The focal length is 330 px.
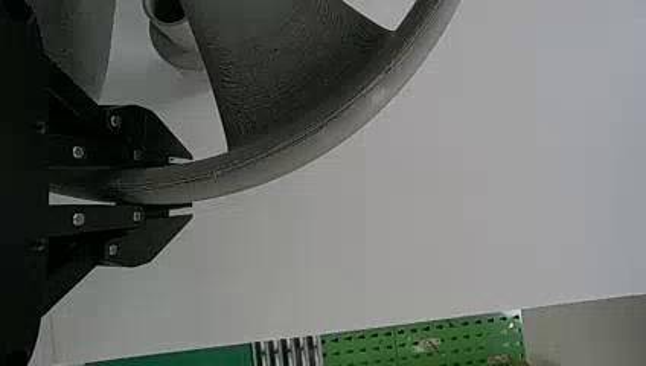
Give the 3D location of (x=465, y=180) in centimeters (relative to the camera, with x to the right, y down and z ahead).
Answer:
(14.9, -0.6, 34.8)

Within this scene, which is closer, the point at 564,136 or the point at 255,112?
the point at 255,112

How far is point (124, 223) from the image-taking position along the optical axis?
0.108m

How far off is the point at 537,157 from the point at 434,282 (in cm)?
17.3

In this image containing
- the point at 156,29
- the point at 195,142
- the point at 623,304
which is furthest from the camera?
the point at 623,304

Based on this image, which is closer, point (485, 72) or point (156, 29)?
point (156, 29)

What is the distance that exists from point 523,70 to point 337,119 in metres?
0.327

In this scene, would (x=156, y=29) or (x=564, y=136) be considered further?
(x=564, y=136)

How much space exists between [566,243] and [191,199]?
39.0cm

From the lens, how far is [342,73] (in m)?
0.137

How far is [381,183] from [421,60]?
23.0cm

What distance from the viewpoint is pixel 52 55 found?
0.142 metres

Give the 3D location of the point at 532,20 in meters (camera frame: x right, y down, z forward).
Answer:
(0.222, -0.177, 0.348)

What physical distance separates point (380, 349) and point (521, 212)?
3.509 feet

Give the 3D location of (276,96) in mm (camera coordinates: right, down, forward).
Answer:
(-20, -38, 139)

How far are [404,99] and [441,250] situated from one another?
0.164 m

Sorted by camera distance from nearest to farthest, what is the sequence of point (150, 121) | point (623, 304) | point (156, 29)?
point (150, 121), point (156, 29), point (623, 304)

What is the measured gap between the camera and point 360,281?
346 millimetres

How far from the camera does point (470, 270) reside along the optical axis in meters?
0.349

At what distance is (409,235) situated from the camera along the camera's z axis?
347mm

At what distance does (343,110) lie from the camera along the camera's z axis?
115mm

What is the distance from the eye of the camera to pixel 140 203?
125 millimetres

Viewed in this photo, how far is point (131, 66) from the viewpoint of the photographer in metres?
0.337
